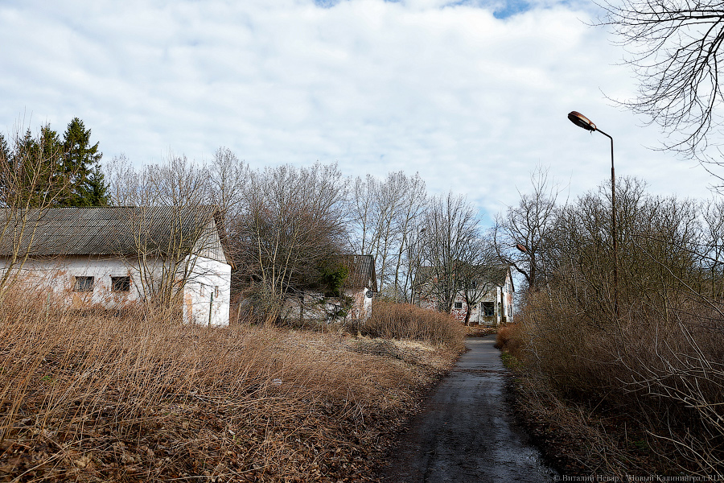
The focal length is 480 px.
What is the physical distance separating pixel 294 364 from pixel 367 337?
1563 centimetres

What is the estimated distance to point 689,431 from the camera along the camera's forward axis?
19.1ft

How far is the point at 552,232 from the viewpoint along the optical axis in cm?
1788

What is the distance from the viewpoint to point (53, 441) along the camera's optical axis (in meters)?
4.29

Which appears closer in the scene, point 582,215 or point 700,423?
point 700,423

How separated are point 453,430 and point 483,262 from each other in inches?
1470

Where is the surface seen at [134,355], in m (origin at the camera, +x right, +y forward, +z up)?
(-3.27, 6.95, -1.64)

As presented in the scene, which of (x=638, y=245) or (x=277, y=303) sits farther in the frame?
(x=277, y=303)

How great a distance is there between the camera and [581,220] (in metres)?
15.1

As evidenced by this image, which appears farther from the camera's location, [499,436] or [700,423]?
[499,436]

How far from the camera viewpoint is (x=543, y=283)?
18.1 metres

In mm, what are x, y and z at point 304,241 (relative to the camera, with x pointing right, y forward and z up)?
(-3373, 28297, -24)

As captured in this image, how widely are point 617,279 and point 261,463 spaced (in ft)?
25.4

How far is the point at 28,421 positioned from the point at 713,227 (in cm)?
1081

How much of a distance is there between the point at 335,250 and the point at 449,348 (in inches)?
381

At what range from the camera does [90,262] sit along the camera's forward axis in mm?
21125

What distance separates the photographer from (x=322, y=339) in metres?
18.5

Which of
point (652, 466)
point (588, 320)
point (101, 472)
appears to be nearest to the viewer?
point (101, 472)

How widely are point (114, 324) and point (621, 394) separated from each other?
849 centimetres

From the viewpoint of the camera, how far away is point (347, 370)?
10.8m

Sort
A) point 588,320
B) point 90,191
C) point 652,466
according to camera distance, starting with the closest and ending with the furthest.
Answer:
point 652,466 → point 588,320 → point 90,191

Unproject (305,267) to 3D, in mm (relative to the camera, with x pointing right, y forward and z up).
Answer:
(-3337, 28391, -1538)

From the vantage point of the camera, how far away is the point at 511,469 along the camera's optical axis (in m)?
6.66
